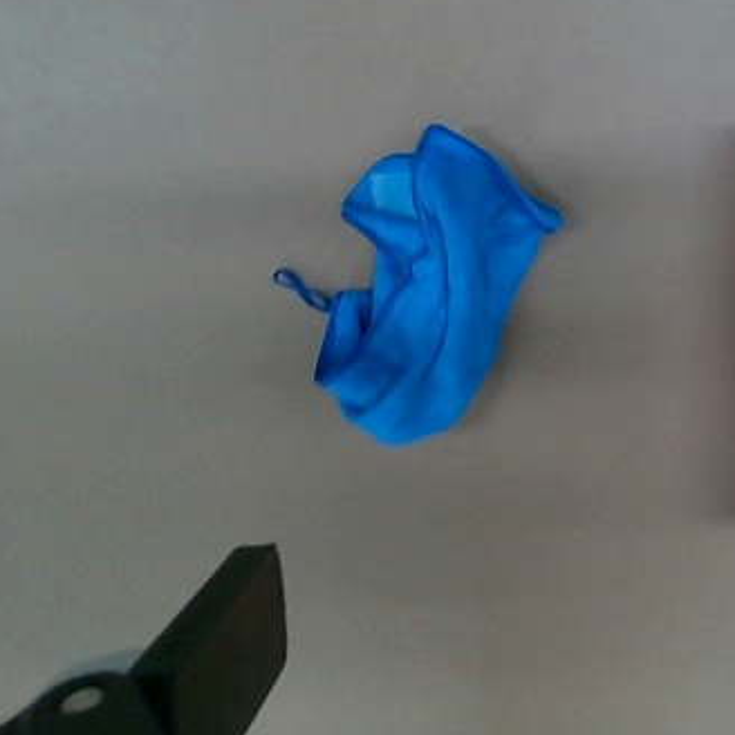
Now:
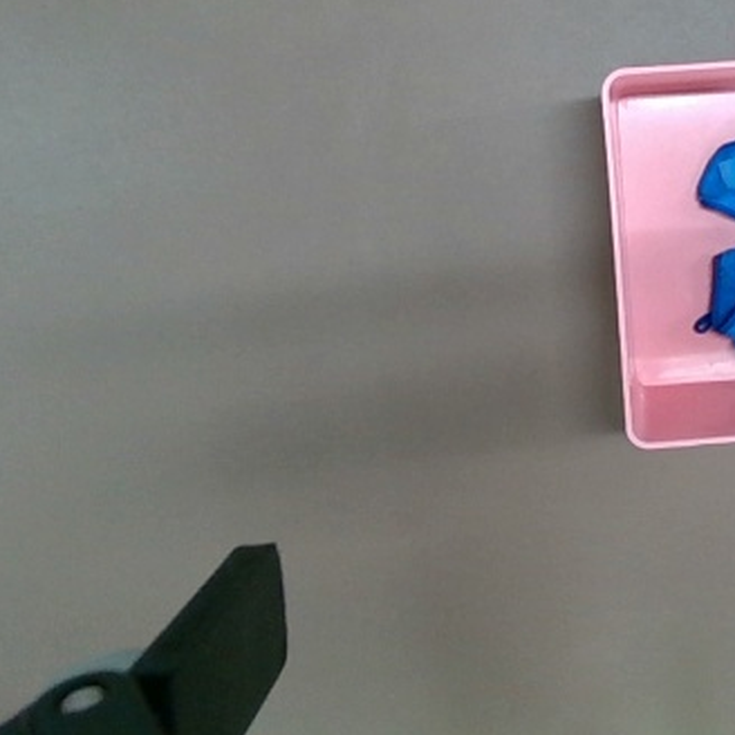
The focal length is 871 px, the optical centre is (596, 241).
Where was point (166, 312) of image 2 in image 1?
[231, 323]
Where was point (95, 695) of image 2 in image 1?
on the gripper
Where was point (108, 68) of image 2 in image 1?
[189, 30]
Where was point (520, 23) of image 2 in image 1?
[689, 25]
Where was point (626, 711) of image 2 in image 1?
out of view
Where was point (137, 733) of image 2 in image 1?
on the gripper
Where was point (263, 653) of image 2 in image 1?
on the gripper
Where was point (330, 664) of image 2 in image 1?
out of view
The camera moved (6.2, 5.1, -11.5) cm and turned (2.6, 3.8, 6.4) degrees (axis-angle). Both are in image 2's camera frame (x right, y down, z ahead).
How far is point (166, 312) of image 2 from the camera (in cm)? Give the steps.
Same point in image 1: (231, 323)
Lens distortion: small
Without the rotation = (231, 323) rotated by (-2.6, -3.8, -6.4) degrees = (173, 411)
Parallax in y = 411 - 312 = 99 px
Pixels from centre = 411 - 241 = 170 px
Depth = (focal length * move down - pixels from centre * move ahead) / parallax = (871 * 5.1 - 170 * (-11.5)) / 99 = (4442.1 - (-1955)) / 99 = 6397.1 / 99 = 64.6 cm
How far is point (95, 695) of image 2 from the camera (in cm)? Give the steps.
Same point in image 1: it moves with the camera, so can't triangulate
Depth ≈ 10.4 cm
